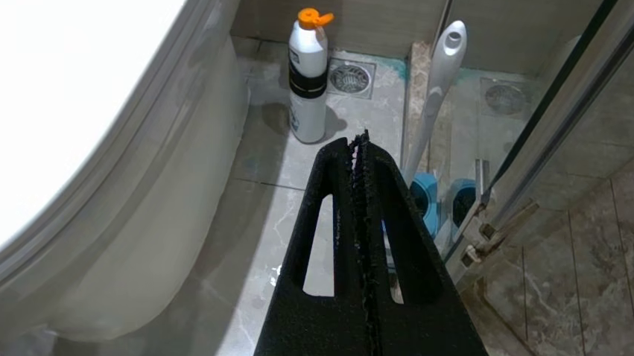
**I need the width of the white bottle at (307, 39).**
5.4 centimeters

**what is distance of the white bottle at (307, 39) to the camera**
64.4 centimeters

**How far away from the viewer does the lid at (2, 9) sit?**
38.6 centimeters

